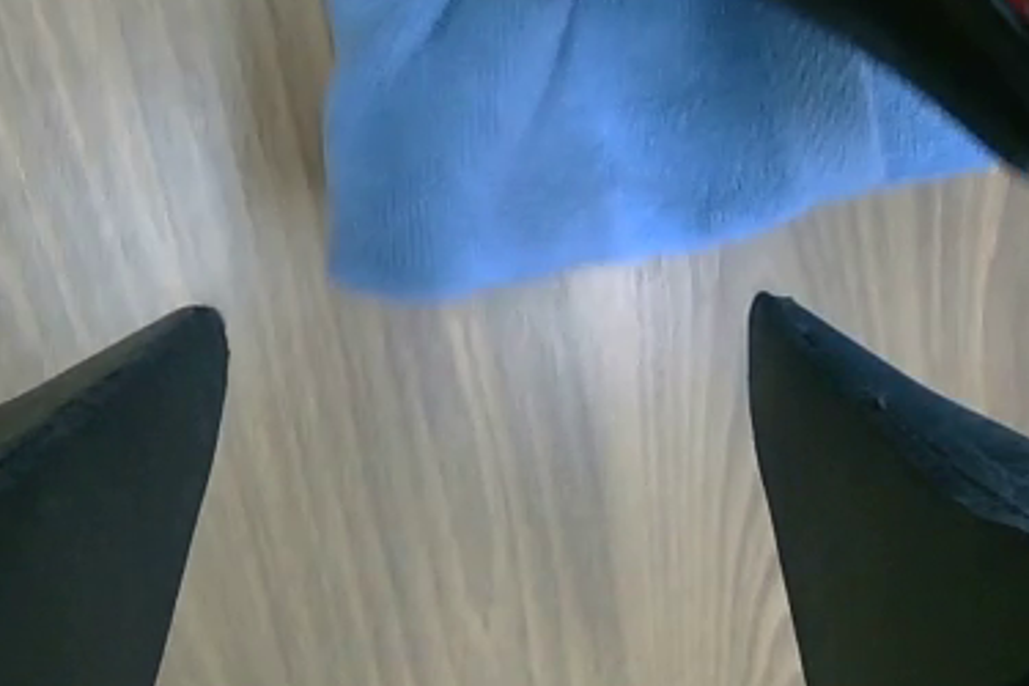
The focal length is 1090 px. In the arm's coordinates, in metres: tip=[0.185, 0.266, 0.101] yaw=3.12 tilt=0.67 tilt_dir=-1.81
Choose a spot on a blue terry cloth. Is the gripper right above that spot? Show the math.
Blue terry cloth: at (550, 116)
Spot straight below the gripper: (454, 248)
Offset right in the image ≈ 0.020 m
Offset up in the image ≈ 0.020 m
Image right, in the arm's axes = (cos(yaw), sin(yaw)) = (cos(3.12), sin(3.12)) = (-1.000, 0.022)
Image up, in the arm's axes = (-sin(yaw), cos(yaw)) = (-0.022, -1.000)
Move = offset right · image right + offset up · image up = 0.020 · (-1.000, 0.022) + 0.020 · (-0.022, -1.000) = (-0.020, -0.020) m
Target = tip + move = (0.185, 0.266) + (-0.020, -0.020) = (0.165, 0.246) m
Distance to move = √((-0.020)² + (-0.020)²) = 0.028 m
Lined up (within 0.02 m)? 0.028 ≥ 0.02, so no
